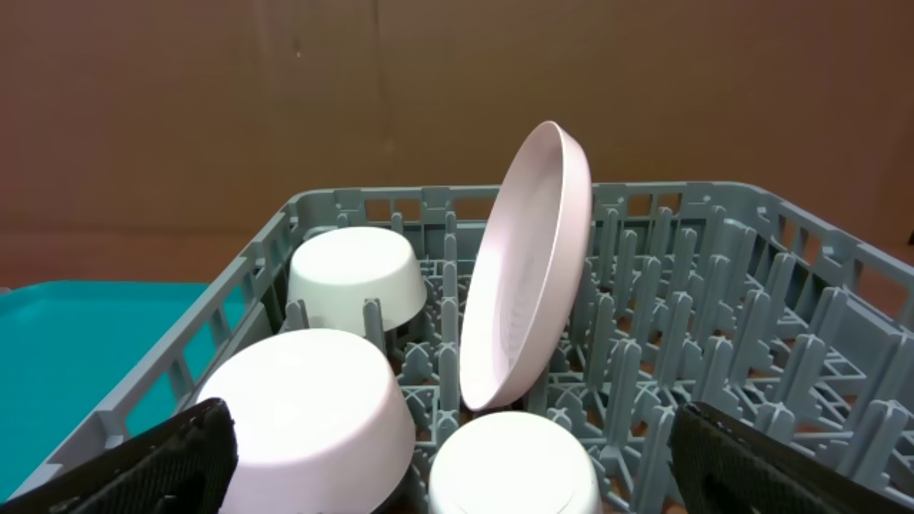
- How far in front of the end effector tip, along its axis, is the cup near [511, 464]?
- About 4.1 centimetres along the axis.
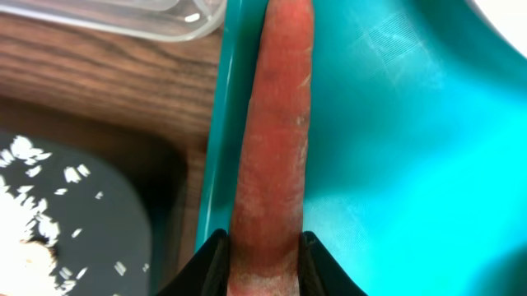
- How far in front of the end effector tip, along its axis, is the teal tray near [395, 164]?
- About 2.0 centimetres along the axis.
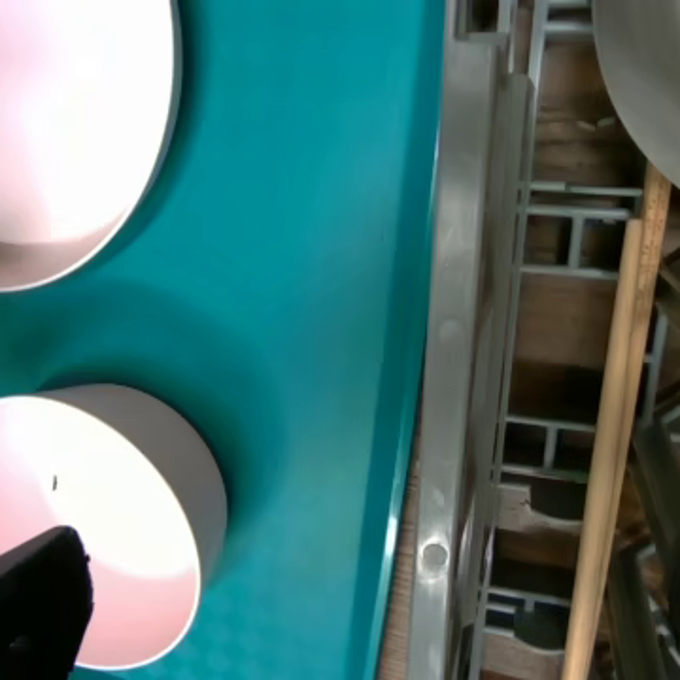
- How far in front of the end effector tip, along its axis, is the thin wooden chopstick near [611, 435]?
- About 8.3 centimetres along the axis.
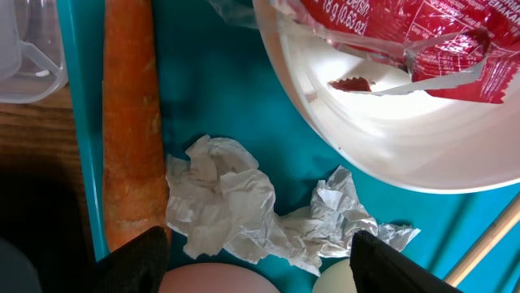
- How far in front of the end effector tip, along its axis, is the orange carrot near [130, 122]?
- About 2.2 centimetres along the axis.
